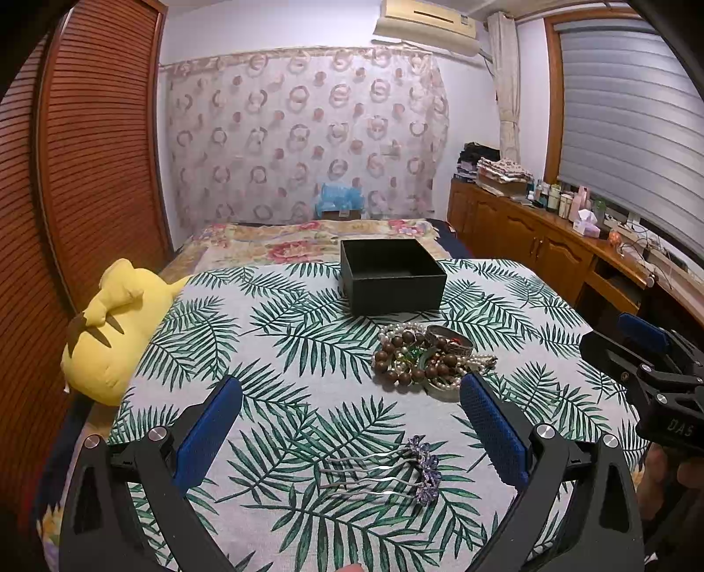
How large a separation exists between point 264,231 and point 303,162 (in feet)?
2.873

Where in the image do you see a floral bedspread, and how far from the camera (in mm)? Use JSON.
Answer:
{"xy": [308, 238], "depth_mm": 1362}

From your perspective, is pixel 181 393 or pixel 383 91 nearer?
pixel 181 393

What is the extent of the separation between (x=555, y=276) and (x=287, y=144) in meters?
2.045

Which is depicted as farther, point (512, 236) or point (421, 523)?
point (512, 236)

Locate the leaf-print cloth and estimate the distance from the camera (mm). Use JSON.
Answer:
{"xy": [273, 343], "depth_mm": 311}

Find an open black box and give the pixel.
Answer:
(392,277)

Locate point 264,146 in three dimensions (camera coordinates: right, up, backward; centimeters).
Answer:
(-68.0, 119.2, -179.4)

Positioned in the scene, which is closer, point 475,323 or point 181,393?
point 181,393

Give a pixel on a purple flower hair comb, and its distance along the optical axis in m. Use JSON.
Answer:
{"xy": [396, 473], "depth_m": 0.187}

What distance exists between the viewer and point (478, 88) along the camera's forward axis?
1662 mm

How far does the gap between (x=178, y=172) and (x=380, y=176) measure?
1.716m

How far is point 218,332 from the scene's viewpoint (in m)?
0.321

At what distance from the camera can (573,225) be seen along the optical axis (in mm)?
1149

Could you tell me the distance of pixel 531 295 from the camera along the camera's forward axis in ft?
1.373

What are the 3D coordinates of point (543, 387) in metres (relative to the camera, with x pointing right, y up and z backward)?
(0.228, -0.105, -0.251)

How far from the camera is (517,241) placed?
4.756 ft

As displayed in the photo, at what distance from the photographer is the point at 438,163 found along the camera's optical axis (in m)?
2.069

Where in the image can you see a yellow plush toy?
[110,335]

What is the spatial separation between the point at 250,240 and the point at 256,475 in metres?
1.325

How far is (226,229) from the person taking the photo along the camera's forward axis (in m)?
1.381

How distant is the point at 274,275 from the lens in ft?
1.462
